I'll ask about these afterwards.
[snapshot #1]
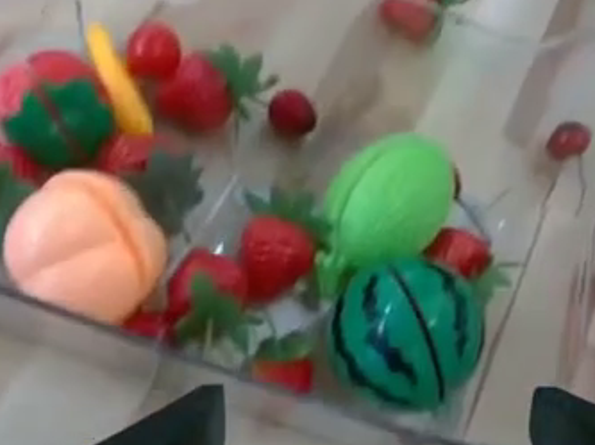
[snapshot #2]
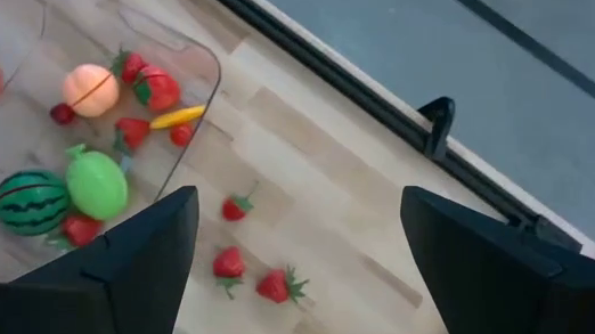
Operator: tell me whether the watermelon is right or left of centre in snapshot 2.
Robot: left
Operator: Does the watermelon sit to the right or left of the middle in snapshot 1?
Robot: right
